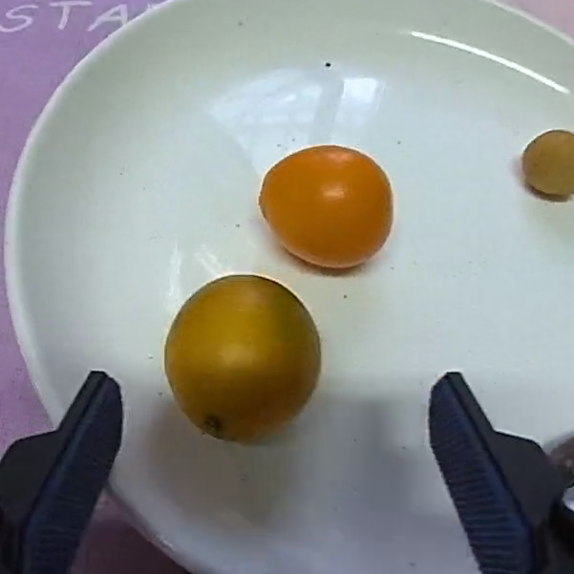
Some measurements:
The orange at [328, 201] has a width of 3.9 centimetres.
